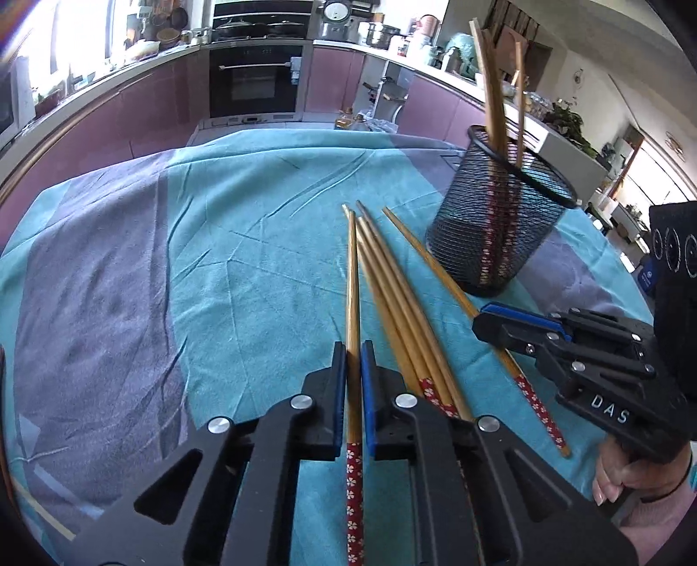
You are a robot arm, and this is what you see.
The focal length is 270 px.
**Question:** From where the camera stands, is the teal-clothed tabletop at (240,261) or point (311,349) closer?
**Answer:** point (311,349)

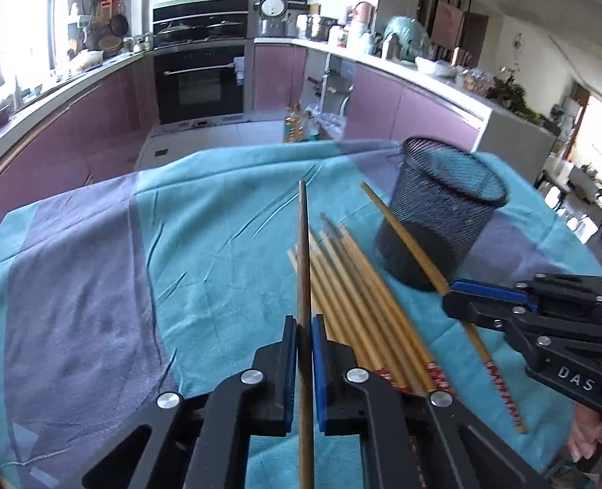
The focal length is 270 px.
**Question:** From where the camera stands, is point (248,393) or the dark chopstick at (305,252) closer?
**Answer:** point (248,393)

